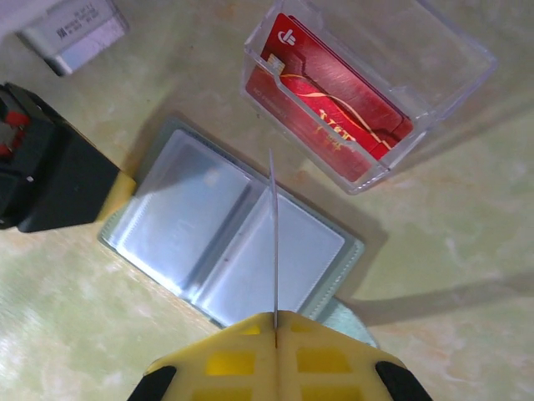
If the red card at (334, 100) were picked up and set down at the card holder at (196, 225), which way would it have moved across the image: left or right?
left
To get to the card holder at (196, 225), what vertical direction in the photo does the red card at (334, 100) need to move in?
down
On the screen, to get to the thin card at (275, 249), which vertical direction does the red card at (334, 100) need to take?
down
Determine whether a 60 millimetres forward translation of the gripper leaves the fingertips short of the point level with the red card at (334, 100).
yep
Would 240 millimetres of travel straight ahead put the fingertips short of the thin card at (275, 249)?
nope
